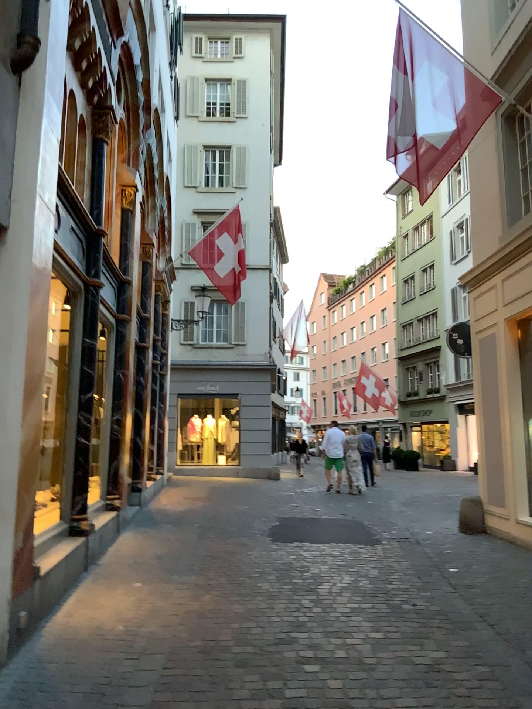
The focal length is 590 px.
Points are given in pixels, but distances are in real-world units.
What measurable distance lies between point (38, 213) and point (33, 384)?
1.06 metres

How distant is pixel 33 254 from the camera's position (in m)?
3.57

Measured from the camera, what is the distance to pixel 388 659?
3557mm

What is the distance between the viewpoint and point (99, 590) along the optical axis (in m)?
4.84

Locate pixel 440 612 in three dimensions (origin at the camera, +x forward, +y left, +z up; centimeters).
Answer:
(440, -131, -198)

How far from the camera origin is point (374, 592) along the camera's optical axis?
481cm

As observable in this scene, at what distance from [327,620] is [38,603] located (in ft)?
6.97

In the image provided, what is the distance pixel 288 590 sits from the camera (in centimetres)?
487

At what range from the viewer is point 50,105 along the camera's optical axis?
13.1 feet

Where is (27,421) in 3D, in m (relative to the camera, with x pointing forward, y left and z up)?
(3.64, 1.47, -0.46)

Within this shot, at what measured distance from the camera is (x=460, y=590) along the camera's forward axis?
495cm

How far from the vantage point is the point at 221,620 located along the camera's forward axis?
13.8ft

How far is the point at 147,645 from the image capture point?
149 inches

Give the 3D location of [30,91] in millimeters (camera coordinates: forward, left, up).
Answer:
(3486, 1385, 1510)
